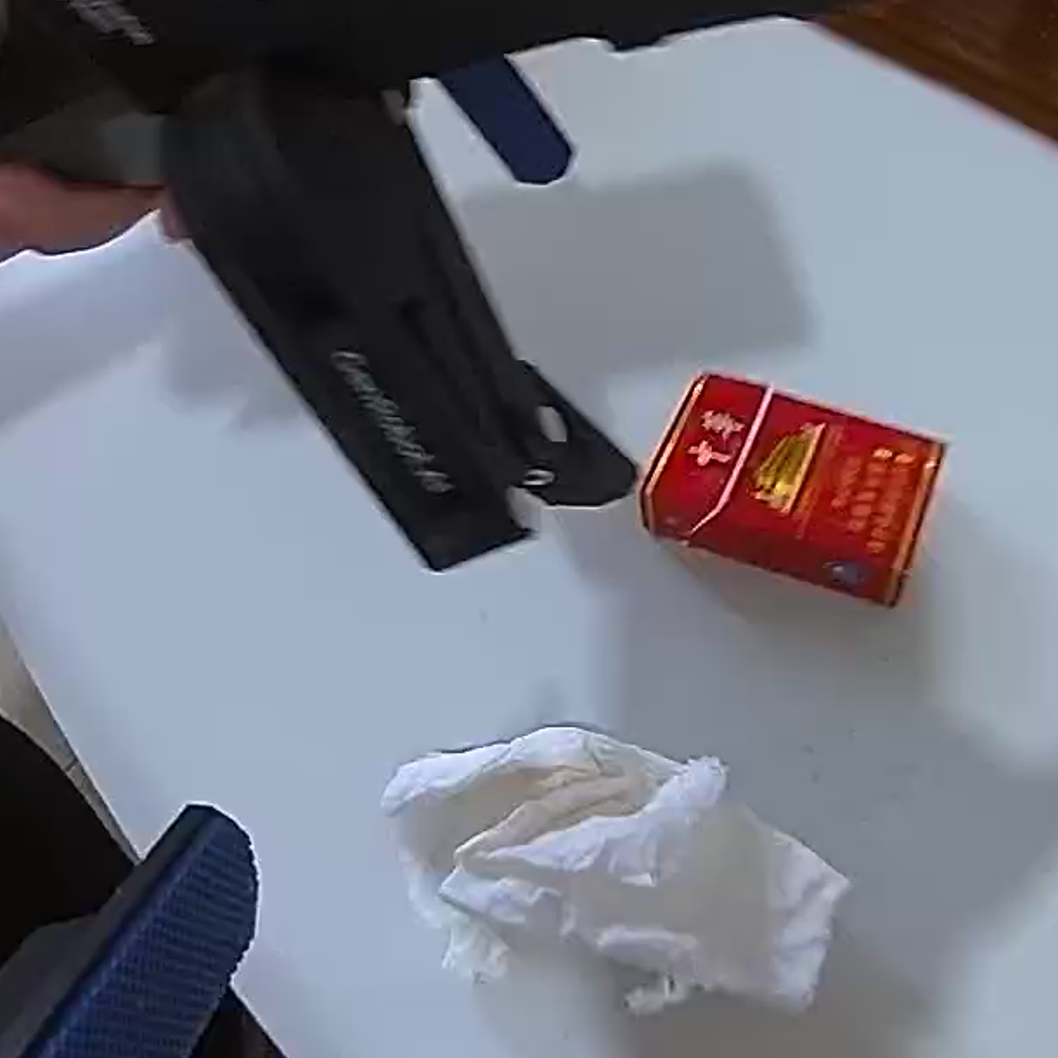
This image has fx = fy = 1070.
Input: Which side edge of the frame is the box at (762, 478) farthest from: right or left?
Output: Left.
Input: Would shoving the box at (762, 478) leftward bring it closer to the middle of the picture?
Output: Yes.
